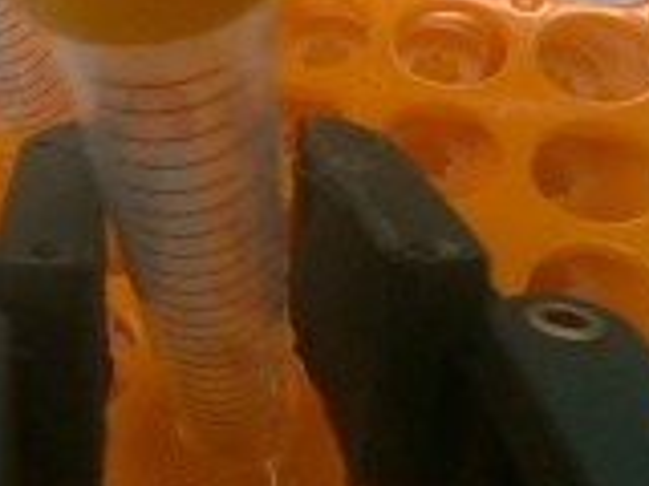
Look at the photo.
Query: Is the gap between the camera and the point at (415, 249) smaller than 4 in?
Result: Yes
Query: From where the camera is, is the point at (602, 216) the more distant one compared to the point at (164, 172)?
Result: Yes
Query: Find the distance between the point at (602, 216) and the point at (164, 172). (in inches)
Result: 4 in
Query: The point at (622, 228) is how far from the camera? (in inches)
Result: 5 in
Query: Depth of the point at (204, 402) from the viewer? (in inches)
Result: 4 in
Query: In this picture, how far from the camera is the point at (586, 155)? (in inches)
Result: 6 in
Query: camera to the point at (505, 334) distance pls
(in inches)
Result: 3 in
